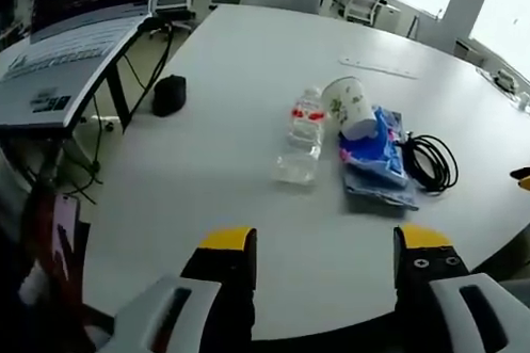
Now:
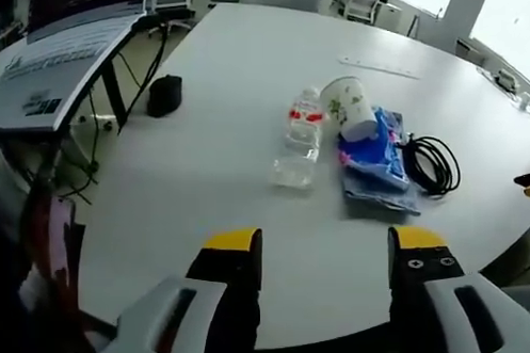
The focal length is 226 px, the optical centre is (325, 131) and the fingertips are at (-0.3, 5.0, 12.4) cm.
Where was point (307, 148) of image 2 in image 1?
[310, 145]
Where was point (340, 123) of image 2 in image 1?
[341, 122]
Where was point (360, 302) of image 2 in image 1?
[361, 295]
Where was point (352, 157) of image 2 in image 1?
[353, 154]
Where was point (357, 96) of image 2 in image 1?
[358, 96]
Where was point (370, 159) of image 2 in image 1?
[370, 156]
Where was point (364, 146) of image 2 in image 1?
[363, 144]
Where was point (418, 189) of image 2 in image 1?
[417, 185]
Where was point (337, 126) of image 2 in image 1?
[338, 125]
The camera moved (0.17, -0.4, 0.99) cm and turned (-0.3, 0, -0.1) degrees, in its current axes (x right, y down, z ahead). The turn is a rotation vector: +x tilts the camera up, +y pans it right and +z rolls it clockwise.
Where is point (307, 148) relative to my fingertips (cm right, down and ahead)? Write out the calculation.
In image 1: (310, 145)
Lens distortion: small
Corrected for the turn = (310, 145) rotated by (0.3, 0, 0.1) degrees = (310, 144)
Disparity in y = 144 - 148 = -4 px, too small to triangulate
Estimated depth ~ 30.2 cm
Right of the camera = (x - centre x) * depth / focal length = (307 - 325) * 30.2 / 226 = -2.4 cm
Down from the camera = (y - centre y) * depth / focal length = (148 - 131) * 30.2 / 226 = 2.3 cm
Offset = (right, down, depth) - fingertips = (-2.4, 2.3, 30.2) - (-0.3, 5.0, 12.4) = (-2.1, -2.7, 17.8) cm
Would the fingertips close on that exact spot? no
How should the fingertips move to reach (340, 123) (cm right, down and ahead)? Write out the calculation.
In image 1: (341, 122)
Lens distortion: small
Corrected for the turn = (341, 122) rotated by (0.3, 0, 0.1) degrees = (341, 121)
Disparity in y = 121 - 123 = -2 px, too small to triangulate
Estimated depth ~ 31.1 cm
Right of the camera = (x - centre x) * depth / focal length = (340 - 325) * 31.1 / 226 = 2.1 cm
Down from the camera = (y - centre y) * depth / focal length = (123 - 131) * 31.1 / 226 = -1.1 cm
Offset = (right, down, depth) - fingertips = (2.1, -1.1, 31.1) - (-0.3, 5.0, 12.4) = (2.4, -6.1, 18.7) cm
Would the fingertips close on that exact spot? no
